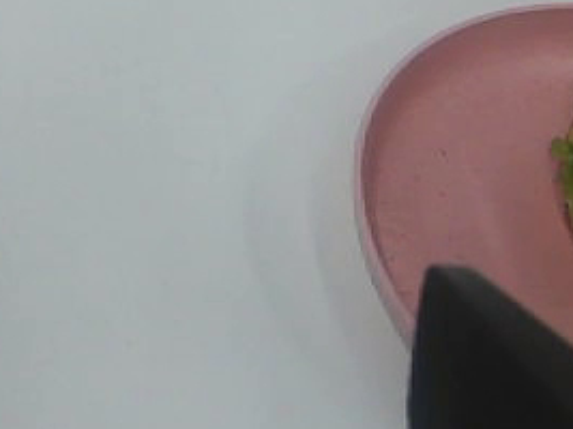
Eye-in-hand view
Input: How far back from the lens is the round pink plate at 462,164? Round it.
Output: Around 0.44 meters.
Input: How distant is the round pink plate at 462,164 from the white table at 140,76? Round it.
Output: Roughly 0.14 meters.
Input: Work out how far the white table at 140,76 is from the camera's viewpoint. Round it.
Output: I'd estimate 0.46 meters.
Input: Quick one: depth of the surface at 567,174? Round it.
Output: About 0.42 meters.
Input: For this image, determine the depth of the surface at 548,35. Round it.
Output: Looks like 0.47 meters.
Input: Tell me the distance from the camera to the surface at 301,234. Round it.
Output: 0.42 meters.
